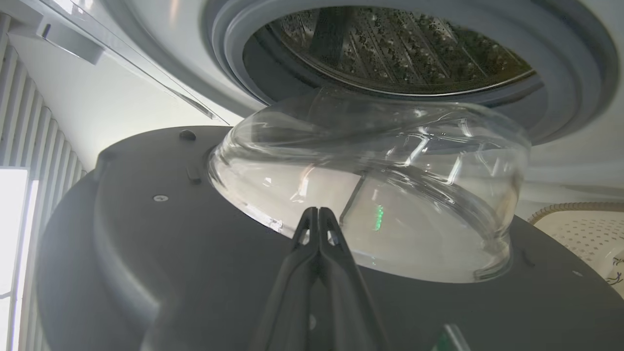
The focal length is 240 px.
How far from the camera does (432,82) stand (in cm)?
35.1

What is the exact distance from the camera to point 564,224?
353mm

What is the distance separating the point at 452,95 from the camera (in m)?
0.335

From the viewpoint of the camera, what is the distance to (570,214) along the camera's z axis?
34.1 cm

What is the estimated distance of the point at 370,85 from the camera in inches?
14.34

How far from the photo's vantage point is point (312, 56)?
13.10 inches

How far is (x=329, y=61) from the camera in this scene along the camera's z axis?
0.353m

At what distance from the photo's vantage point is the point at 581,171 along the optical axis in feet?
0.793
